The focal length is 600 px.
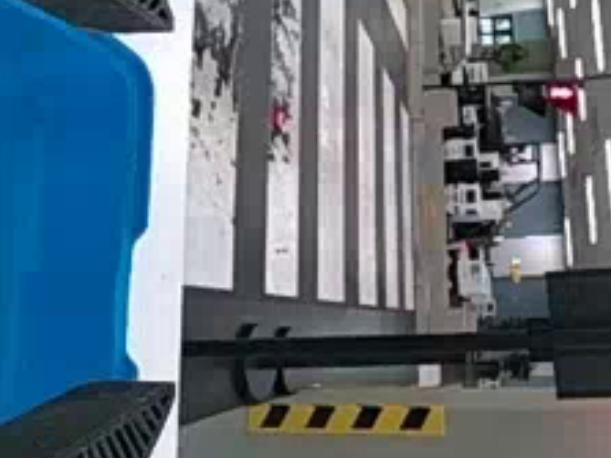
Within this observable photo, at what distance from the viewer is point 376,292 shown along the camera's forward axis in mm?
4540

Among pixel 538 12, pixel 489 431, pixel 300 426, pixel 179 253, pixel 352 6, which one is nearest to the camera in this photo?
pixel 179 253

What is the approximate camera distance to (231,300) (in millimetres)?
2356

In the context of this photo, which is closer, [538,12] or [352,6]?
[352,6]

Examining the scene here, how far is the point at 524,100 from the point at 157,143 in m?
6.011

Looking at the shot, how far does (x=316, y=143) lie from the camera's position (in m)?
3.386

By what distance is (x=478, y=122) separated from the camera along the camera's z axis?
234.31 inches

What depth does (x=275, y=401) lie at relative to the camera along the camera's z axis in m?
2.477

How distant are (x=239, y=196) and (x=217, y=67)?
1.673 ft

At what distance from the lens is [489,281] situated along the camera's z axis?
609.0cm

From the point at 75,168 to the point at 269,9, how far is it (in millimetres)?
2614

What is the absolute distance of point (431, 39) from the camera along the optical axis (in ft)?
19.487

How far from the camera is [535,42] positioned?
5.866 m

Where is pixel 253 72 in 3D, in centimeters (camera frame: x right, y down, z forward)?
(-21.8, -68.4, 263.0)

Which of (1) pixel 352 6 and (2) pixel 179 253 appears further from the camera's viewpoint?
(1) pixel 352 6

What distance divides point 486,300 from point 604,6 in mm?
3188

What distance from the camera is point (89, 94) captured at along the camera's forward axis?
41.7cm

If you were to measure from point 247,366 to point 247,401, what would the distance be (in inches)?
5.55

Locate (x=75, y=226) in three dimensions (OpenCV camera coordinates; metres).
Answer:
(-0.146, -0.002, 0.408)

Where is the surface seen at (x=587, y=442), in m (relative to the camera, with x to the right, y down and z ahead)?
(0.990, 0.754, 1.993)

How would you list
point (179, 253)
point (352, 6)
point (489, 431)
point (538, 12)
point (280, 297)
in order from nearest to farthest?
1. point (179, 253)
2. point (489, 431)
3. point (280, 297)
4. point (352, 6)
5. point (538, 12)

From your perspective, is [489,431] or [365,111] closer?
[489,431]

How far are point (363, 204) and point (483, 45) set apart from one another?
9.530ft
